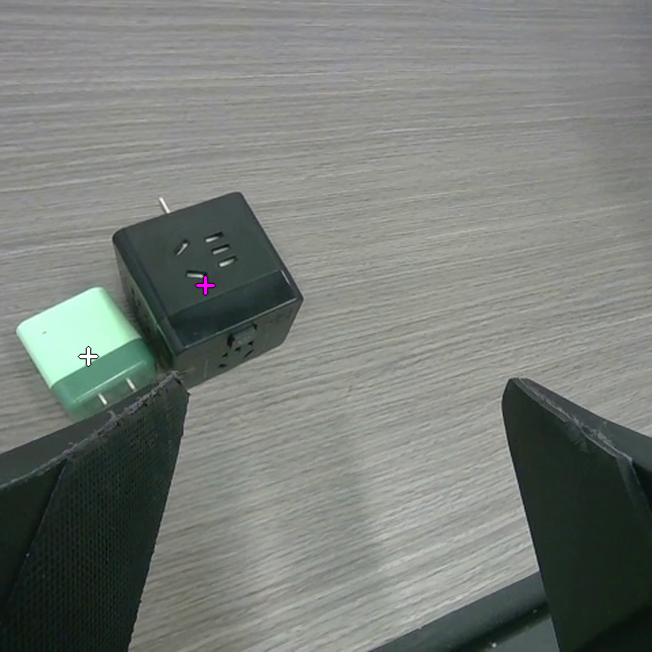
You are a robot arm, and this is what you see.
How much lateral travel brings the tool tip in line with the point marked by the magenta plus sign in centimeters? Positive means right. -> -6.0
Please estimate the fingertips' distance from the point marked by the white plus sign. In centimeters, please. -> 13.3
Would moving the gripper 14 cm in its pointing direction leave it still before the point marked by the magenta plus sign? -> Nope.
